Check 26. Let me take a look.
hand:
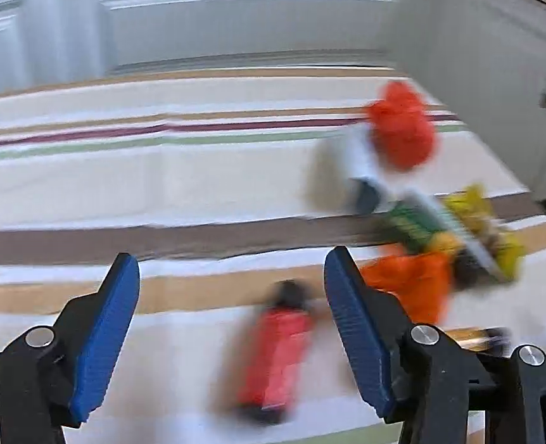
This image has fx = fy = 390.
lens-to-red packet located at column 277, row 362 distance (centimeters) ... 16
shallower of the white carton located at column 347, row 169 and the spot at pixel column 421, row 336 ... spot at pixel column 421, row 336
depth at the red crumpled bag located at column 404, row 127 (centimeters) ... 28
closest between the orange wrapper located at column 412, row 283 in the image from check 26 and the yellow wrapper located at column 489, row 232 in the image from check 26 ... orange wrapper
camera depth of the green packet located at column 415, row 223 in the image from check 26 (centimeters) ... 23
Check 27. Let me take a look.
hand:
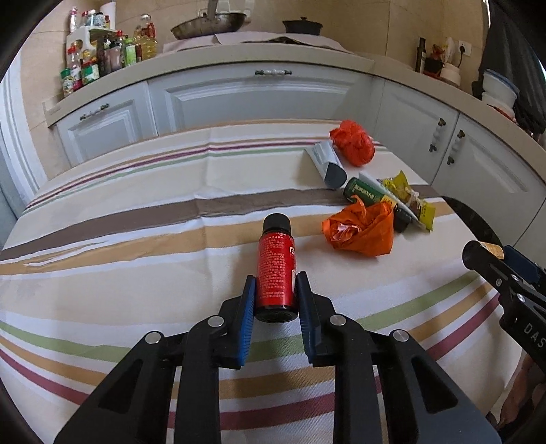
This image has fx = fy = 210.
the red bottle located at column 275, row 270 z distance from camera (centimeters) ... 11
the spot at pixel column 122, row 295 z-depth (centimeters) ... 12
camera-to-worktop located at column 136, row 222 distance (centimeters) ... 17
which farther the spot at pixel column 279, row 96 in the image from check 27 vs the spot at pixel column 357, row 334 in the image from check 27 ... spot at pixel column 279, row 96 in the image from check 27
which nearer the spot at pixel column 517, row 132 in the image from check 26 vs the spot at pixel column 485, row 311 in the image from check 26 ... spot at pixel column 485, row 311 in the image from check 26
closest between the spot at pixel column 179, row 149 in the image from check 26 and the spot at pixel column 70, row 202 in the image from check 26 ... spot at pixel column 70, row 202 in the image from check 26
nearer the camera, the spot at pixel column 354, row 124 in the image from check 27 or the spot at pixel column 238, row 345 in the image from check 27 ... spot at pixel column 238, row 345 in the image from check 27
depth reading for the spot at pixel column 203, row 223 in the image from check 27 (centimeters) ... 18
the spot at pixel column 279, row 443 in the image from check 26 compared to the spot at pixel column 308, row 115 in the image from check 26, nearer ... spot at pixel column 279, row 443 in the image from check 26
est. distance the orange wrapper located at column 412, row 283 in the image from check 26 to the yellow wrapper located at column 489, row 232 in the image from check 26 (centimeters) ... 9
